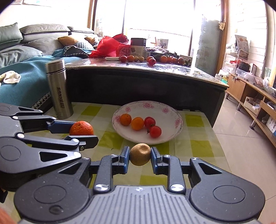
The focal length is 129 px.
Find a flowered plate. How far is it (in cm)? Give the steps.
Pixel: (178, 120)
Edge pixels: (111, 117), (182, 127)
Apparent span = √((182 − 111)² + (127 − 117)²) = 72 px
Actual span ≈ 18.2 cm
Depth = focal length × actual span ÷ apparent span = 129 × 18.2 ÷ 72 = 32.6 cm
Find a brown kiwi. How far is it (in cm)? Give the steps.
Pixel: (140, 154)
Edge pixels: (140, 143), (140, 166)
Apparent span = 166 − 143 = 23 px
Actual span ≈ 2.5 cm
Depth = focal length × actual span ÷ apparent span = 129 × 2.5 ÷ 23 = 14.0 cm
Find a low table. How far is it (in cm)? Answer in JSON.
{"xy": [195, 148], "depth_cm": 28.7}
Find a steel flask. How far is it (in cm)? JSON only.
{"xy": [58, 91], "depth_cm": 32.0}
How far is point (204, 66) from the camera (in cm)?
242.1
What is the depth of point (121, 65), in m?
0.38
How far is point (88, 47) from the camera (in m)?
1.19
